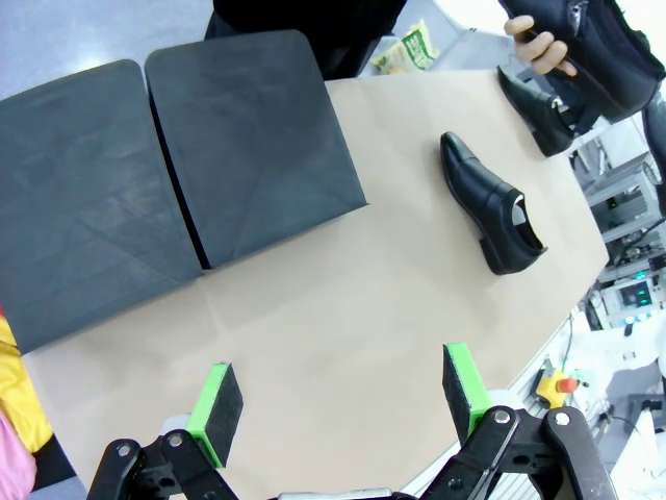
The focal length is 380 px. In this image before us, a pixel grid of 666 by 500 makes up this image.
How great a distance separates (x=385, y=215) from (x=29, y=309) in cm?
47.7

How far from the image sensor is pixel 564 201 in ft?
2.661

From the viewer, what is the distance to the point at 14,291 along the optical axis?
0.264m

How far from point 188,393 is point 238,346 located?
0.081m

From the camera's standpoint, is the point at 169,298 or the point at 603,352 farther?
the point at 603,352

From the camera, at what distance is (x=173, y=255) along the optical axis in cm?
35.0

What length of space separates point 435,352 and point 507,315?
0.594 ft

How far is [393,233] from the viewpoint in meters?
0.555

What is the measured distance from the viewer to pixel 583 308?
2185mm

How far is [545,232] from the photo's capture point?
73.5cm

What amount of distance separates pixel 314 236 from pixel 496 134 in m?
0.519

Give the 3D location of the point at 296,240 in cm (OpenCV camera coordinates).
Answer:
(-5.1, -2.2, 48.7)

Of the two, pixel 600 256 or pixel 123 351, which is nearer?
pixel 123 351

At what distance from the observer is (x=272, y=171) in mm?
409

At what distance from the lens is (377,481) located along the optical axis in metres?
0.441

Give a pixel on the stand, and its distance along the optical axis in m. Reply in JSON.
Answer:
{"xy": [157, 177], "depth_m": 0.343}

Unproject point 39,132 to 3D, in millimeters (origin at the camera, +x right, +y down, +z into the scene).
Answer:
(-293, -123, 276)

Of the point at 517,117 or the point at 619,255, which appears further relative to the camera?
the point at 619,255
